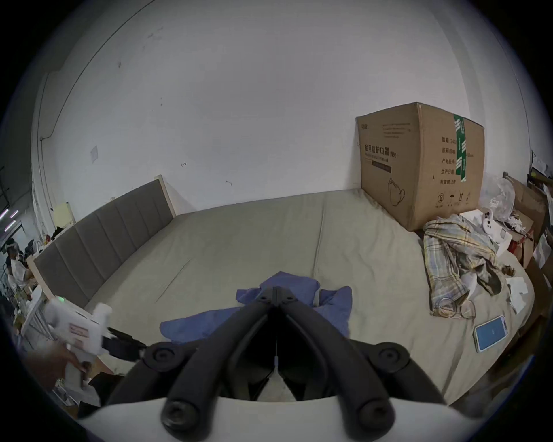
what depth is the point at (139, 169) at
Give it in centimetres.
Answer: 108.4 centimetres
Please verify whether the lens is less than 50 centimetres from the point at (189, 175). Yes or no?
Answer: no
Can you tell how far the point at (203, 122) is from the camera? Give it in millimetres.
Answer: 922 millimetres
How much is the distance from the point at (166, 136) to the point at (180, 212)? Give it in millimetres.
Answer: 642 millimetres
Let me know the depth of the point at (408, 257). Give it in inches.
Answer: 15.9 inches
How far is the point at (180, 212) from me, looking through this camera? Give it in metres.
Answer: 1.253 metres
